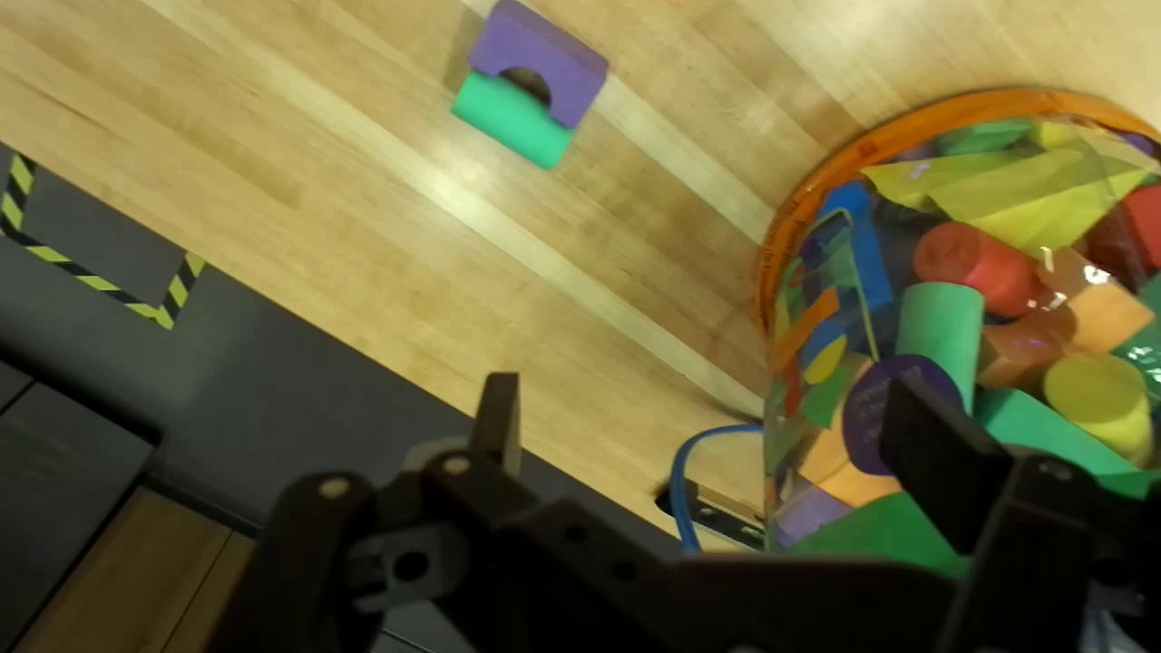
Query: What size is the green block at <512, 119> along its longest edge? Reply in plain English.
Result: I'd put the green block at <512, 119> at 7.3cm.
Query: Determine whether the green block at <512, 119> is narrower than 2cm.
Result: no
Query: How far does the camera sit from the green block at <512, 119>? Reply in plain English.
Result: 41.3cm.
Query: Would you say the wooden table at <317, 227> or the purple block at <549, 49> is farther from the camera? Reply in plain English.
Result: The wooden table is farther.
